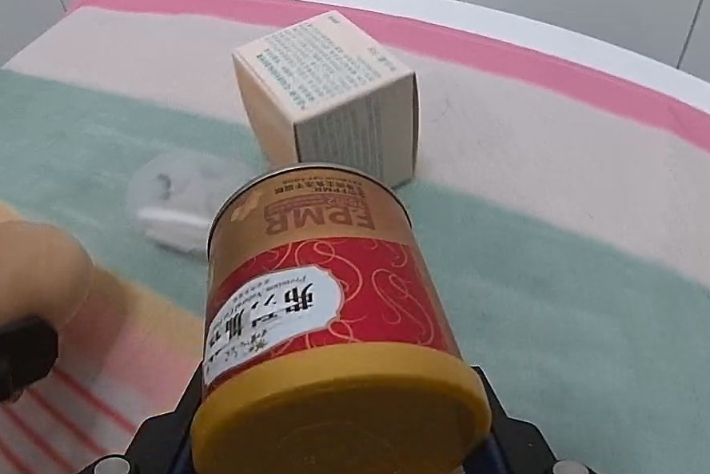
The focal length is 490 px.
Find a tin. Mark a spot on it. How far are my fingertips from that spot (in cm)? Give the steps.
Where the fingertips would meet: pixel (338, 383), depth ≈ 12.9 cm
Tin: pixel (344, 395), depth ≈ 7.0 cm
Ahead = object depth − fingertip depth = 7.0 − 12.9 = -5.9 cm
Right of the fingertips ≈ 0.0 cm
Down from the fingertips ≈ -1.5 cm
Distance = √(ahead² + right² + down²) = √((-5.9)² + 0.0² + (-1.5)²) = 6.1 cm
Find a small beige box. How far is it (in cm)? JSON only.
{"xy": [322, 95], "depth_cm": 13.3}
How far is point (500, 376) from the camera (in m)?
0.135
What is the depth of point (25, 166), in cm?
20.9
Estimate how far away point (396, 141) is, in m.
0.154
